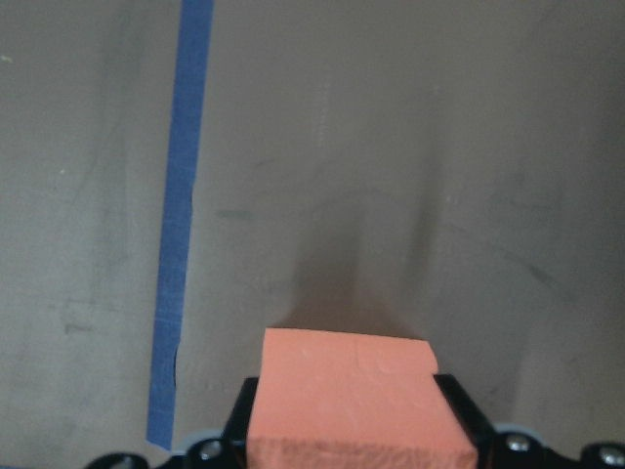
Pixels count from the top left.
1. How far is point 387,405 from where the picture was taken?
Approx. 12.2 cm
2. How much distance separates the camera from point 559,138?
Approx. 15.1 cm
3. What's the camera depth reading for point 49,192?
Approx. 15.5 cm
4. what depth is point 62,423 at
Approx. 17.5 cm
